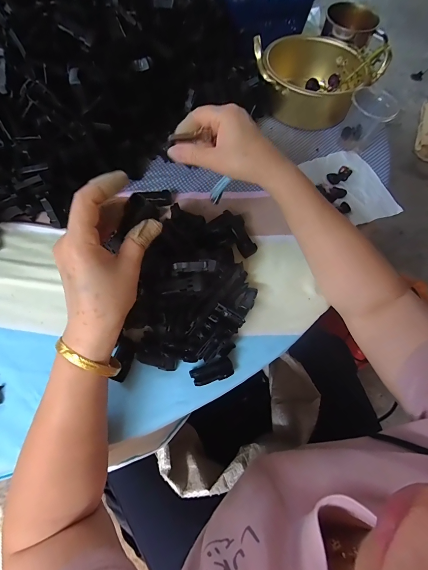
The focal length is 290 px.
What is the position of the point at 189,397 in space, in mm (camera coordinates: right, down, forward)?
(-27, 123, 322)

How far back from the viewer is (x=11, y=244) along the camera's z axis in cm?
39.6

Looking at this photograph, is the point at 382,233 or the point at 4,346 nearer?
the point at 4,346

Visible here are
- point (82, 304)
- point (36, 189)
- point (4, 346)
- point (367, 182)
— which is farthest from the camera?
point (367, 182)

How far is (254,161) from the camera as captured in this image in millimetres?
296

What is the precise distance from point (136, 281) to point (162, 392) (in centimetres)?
14.5

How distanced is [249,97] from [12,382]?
0.519 metres

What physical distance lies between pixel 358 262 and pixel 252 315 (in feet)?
0.446

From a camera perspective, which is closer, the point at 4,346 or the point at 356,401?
the point at 4,346

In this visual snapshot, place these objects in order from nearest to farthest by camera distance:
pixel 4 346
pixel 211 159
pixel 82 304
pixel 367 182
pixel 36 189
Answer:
pixel 82 304 → pixel 211 159 → pixel 4 346 → pixel 36 189 → pixel 367 182

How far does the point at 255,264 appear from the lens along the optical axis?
1.291 ft

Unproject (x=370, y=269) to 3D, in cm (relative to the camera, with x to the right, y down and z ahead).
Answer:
(16.8, -1.7, 31.5)

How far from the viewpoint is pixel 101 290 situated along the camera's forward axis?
0.732 ft

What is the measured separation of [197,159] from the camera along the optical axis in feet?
1.016

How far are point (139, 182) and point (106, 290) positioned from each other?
28.0 centimetres

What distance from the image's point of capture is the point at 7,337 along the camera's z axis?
1.125ft

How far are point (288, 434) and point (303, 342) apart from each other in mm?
245

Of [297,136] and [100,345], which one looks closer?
[100,345]

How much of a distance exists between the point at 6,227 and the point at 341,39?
0.642 metres

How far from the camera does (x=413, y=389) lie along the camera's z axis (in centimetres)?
26.3

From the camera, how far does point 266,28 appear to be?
0.662 meters

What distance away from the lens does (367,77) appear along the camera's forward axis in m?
0.476

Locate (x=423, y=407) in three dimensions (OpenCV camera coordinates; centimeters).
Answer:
(18.2, 10.6, 25.5)
